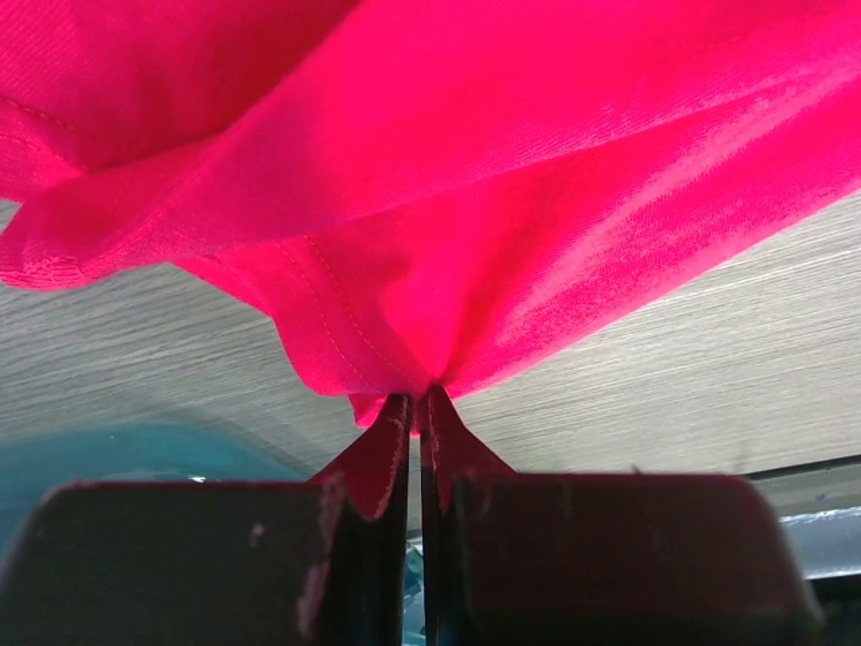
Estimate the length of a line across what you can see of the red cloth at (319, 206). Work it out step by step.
Actual span ~ 18.5 cm
Edges: (23, 206), (821, 206)
Apparent span = 821 - 23 = 798 px
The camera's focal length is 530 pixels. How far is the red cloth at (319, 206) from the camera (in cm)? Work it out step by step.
Depth = focal length * actual span / apparent span = 530 * 18.5 / 798 = 12.3 cm
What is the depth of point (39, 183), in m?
0.114
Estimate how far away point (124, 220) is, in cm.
11.1
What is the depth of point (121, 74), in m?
0.100
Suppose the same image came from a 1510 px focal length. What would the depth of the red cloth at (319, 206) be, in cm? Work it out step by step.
Depth = focal length * actual span / apparent span = 1510 * 18.5 / 798 = 35.0 cm
